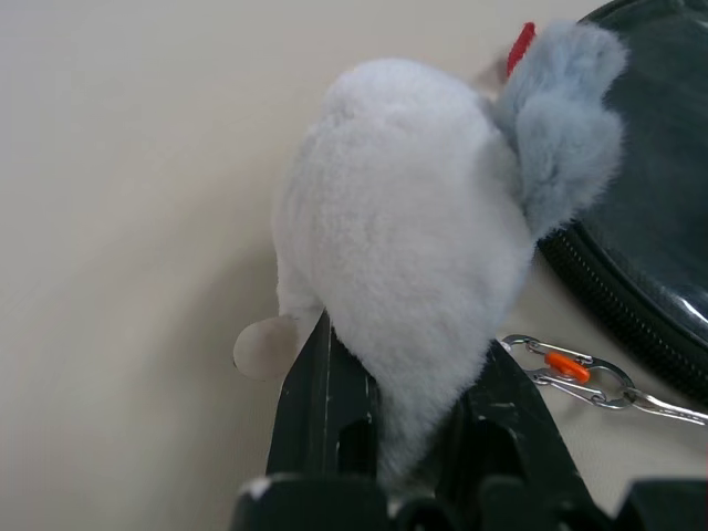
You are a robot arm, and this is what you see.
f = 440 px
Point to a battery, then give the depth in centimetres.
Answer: I can't answer that: there isn't a battery in the photo.
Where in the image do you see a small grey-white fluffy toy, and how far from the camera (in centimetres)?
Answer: (x=409, y=253), 6.2 cm
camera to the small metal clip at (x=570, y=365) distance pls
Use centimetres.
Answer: About 12.7 cm.
